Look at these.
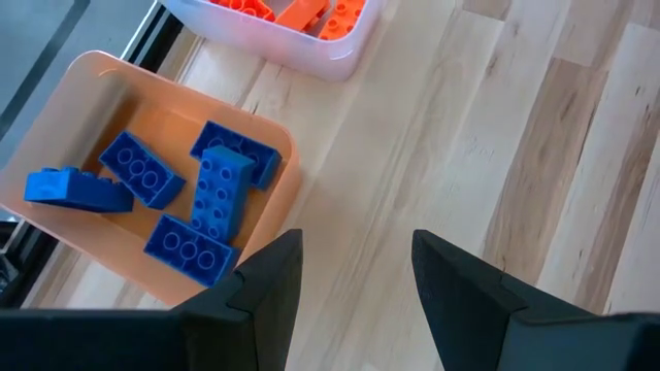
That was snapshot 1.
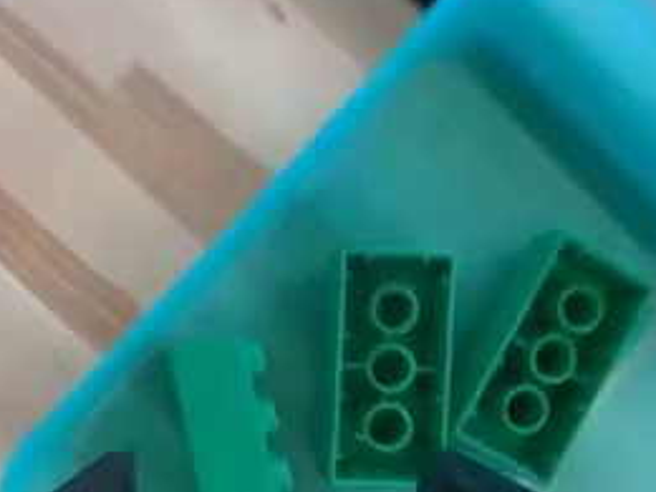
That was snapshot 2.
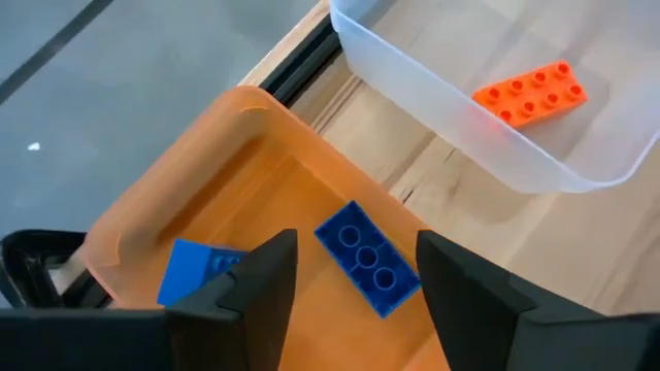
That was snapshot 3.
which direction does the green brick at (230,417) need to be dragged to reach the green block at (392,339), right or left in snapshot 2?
right

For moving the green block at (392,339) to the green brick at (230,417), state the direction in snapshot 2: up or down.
down

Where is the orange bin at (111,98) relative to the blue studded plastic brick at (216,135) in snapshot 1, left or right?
left

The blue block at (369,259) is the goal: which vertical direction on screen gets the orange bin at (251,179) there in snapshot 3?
down

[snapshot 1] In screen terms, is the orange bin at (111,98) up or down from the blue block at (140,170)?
up

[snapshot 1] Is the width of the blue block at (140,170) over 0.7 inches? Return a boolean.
true

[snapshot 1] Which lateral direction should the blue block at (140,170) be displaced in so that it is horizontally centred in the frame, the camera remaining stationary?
right

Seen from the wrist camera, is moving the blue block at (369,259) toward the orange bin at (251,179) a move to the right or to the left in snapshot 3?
left

